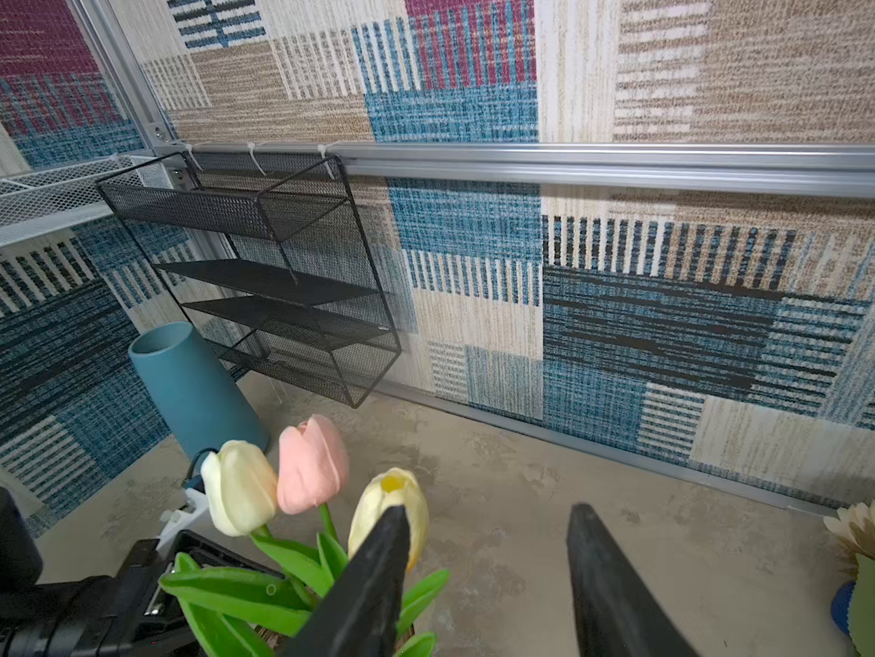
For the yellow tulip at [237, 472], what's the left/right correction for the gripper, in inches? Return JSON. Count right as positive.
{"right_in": -4.9}
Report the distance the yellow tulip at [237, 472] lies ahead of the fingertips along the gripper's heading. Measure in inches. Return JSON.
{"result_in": 3.1}
